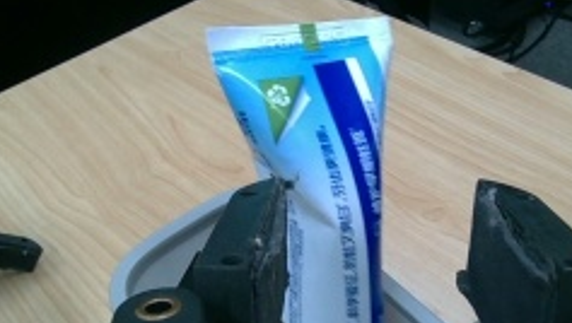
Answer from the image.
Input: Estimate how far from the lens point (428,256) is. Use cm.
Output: It's 30.5 centimetres away.
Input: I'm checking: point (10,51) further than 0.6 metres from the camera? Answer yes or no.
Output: yes
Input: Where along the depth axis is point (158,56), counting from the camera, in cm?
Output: 50.2 centimetres, roughly.
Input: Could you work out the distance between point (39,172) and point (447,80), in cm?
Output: Best guess: 32.3 centimetres.
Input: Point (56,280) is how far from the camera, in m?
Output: Close to 0.332 metres.
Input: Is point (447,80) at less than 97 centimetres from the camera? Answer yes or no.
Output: yes
